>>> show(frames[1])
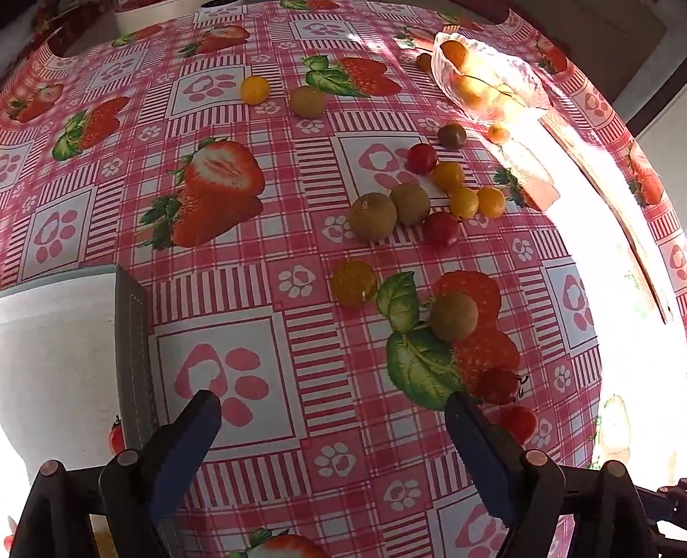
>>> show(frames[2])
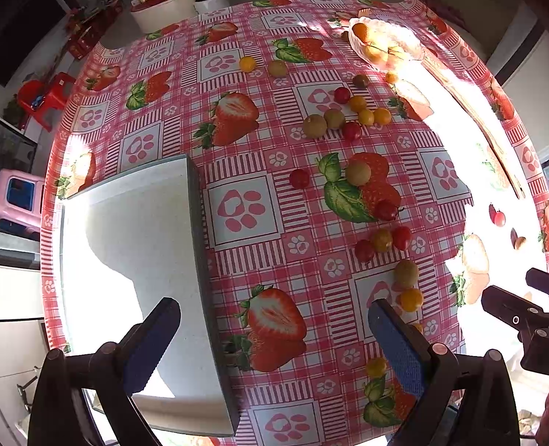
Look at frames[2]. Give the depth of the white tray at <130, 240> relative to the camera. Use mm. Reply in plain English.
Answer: Somewhere near 222 millimetres.
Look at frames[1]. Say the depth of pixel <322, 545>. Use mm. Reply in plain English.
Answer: It's about 111 millimetres away.
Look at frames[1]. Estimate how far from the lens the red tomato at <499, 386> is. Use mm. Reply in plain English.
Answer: Estimated at 140 millimetres.
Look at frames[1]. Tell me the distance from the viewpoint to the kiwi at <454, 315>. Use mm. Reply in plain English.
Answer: Depth: 146 millimetres.
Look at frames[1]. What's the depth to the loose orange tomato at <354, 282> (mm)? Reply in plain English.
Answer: Around 156 millimetres.
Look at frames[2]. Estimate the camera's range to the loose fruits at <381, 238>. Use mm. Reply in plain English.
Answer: The camera is 193 millimetres from the loose fruits at <381, 238>.
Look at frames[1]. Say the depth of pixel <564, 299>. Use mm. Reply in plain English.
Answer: Approximately 185 millimetres.
